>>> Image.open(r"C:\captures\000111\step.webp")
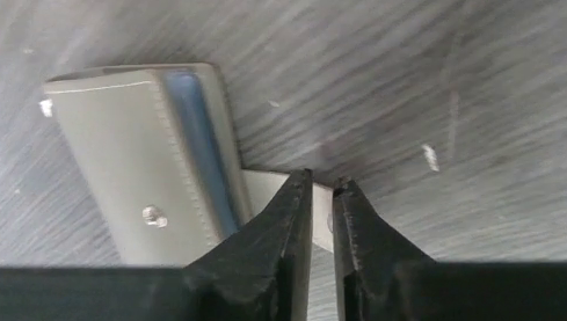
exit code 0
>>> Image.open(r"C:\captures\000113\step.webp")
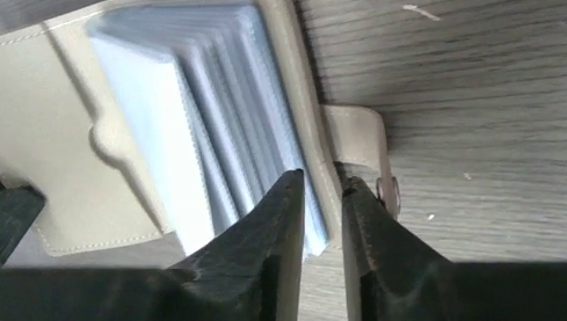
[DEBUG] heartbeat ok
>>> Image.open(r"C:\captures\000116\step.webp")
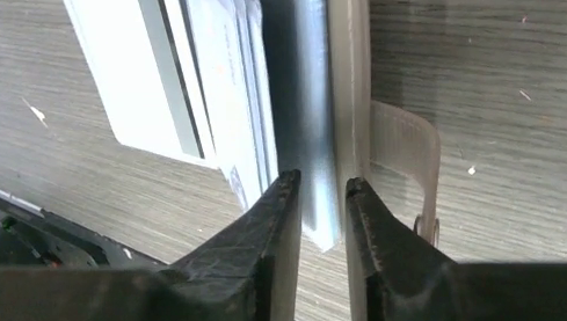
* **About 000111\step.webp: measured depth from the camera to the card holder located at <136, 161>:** 17.7 centimeters
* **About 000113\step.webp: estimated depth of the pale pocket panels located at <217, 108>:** 14.3 centimeters
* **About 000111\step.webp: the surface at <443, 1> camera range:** 12.0 centimeters
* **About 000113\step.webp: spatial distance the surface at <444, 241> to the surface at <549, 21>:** 8.3 centimeters
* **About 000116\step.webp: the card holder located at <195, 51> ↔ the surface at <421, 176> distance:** 8.9 centimeters
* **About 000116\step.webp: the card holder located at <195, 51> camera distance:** 17.9 centimeters
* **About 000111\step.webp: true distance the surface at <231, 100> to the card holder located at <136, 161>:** 3.8 centimeters
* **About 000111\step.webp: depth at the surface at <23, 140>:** 26.9 centimeters
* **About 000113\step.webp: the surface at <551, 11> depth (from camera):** 10.3 centimeters
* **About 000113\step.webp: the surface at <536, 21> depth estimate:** 10.6 centimeters
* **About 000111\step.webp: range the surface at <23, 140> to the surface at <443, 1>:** 22.9 centimeters
